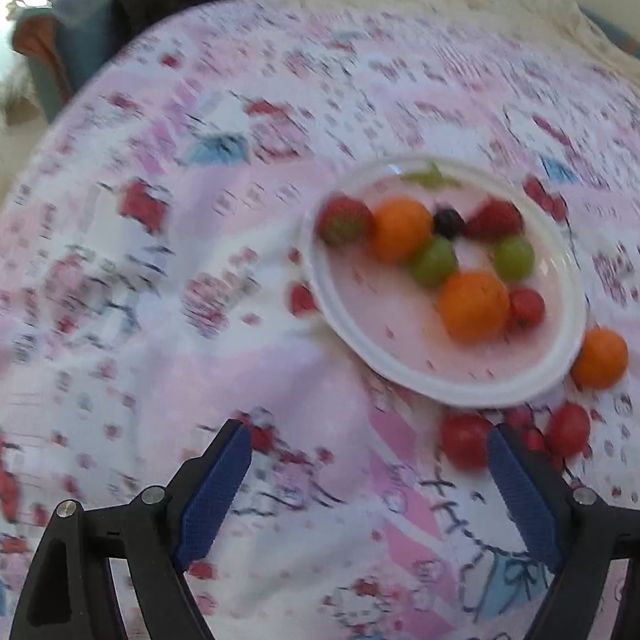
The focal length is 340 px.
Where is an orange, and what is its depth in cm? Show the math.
Location: (474, 300)
Opposite edges: (473, 271), (473, 343)
Size in pixels = 343 - 271 = 72 px
Physical size ~ 4.2 cm
Depth = focal length * physical size / size in pixels = 340 * 4.2 / 72 = 19.8 cm
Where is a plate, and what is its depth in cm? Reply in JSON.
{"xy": [373, 305], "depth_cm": 20.8}
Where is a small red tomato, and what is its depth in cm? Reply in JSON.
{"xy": [462, 432], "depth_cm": 16.5}
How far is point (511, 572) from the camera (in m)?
0.135
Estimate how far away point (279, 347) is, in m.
0.172
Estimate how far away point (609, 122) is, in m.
0.388
